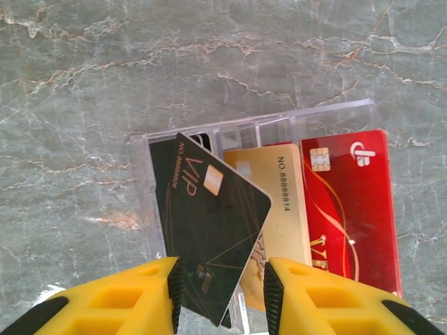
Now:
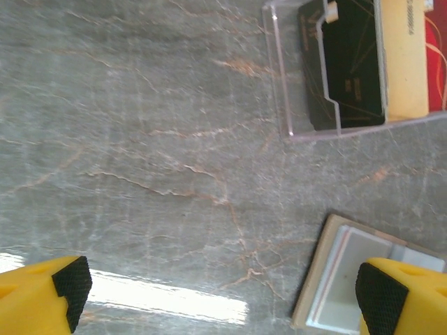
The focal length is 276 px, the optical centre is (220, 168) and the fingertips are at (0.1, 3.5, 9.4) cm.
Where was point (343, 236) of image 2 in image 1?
out of view
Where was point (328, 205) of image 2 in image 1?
out of view
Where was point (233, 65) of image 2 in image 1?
[110, 220]
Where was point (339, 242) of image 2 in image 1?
out of view
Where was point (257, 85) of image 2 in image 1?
[142, 239]
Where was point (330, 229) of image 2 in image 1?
out of view
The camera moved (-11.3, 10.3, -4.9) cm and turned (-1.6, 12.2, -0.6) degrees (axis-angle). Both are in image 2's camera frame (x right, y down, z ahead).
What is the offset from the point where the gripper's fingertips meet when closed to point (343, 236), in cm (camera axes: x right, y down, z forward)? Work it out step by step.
In image 1: out of view, so can't triangulate
Depth by eye ~ 24.0 cm
Right of the camera = (x - centre x) * depth / focal length = (343 - 220) * 24.0 / 276 = 10.7 cm
Down from the camera = (y - centre y) * depth / focal length = (236 - 168) * 24.0 / 276 = 5.9 cm
Offset = (right, down, depth) - fingertips = (10.7, 5.9, 24.0) - (0.1, 3.5, 9.4) = (10.6, 2.4, 14.6) cm
Is that point where the fingertips would close? no
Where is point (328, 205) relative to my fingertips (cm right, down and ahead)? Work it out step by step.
In image 1: out of view, so can't triangulate
Depth by eye ~ 24.3 cm
Right of the camera = (x - centre x) * depth / focal length = (328 - 220) * 24.3 / 276 = 9.5 cm
Down from the camera = (y - centre y) * depth / focal length = (205 - 168) * 24.3 / 276 = 3.3 cm
Offset = (right, down, depth) - fingertips = (9.5, 3.3, 24.3) - (0.1, 3.5, 9.4) = (9.4, -0.2, 14.9) cm
Is that point where the fingertips would close? no
